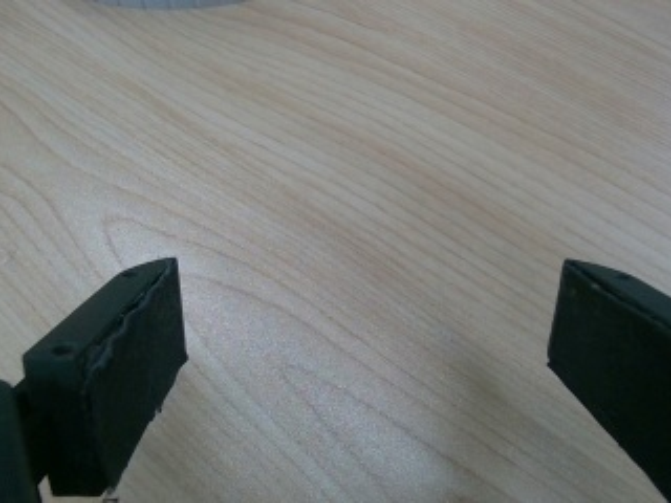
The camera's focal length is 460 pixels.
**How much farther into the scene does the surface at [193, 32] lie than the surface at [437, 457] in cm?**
7.1 centimeters

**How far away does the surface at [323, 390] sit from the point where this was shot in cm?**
11.0 centimeters

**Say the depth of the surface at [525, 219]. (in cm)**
14.3 centimeters

